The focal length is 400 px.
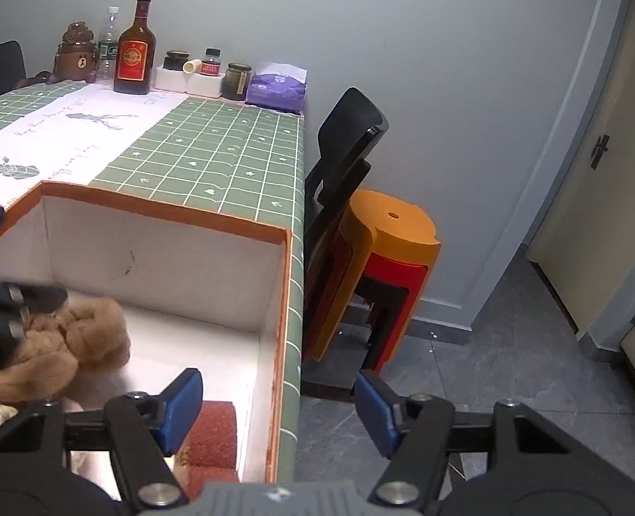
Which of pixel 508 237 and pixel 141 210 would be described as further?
pixel 508 237

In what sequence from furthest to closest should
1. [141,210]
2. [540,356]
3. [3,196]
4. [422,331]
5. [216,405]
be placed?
1. [540,356]
2. [422,331]
3. [3,196]
4. [141,210]
5. [216,405]

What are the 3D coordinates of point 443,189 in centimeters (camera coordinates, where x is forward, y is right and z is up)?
(129.5, 42.1, 22.8)

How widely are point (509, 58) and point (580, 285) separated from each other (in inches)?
67.58

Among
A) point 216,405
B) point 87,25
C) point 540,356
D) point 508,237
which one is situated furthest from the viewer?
point 540,356

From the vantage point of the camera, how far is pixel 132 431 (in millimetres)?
72

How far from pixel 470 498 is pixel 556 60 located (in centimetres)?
140.4

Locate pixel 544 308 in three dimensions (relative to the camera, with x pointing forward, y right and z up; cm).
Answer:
(218.0, 138.7, -28.7)

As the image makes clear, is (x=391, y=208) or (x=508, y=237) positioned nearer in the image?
(x=391, y=208)

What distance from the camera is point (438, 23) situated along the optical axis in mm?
988

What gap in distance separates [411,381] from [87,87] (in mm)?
1417

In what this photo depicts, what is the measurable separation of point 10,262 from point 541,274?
2943 millimetres

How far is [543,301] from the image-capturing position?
2255mm

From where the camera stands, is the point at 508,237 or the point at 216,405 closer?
the point at 216,405

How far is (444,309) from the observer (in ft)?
5.18

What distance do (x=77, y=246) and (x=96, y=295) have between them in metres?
0.06

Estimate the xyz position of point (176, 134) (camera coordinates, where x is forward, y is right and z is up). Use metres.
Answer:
(0.728, -0.269, 0.242)

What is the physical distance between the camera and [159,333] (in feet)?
1.09

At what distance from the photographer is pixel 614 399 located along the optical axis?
1.66 metres

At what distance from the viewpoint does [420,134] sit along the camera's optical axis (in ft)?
3.89

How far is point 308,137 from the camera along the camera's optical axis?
45.84 inches

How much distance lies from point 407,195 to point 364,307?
49.8 cm

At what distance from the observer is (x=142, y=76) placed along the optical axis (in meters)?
0.88
